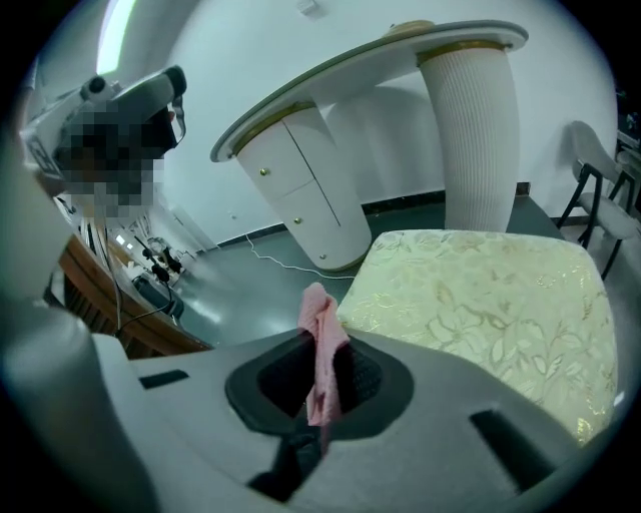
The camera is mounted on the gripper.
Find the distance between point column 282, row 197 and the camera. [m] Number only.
0.545
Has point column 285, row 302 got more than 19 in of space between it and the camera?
yes
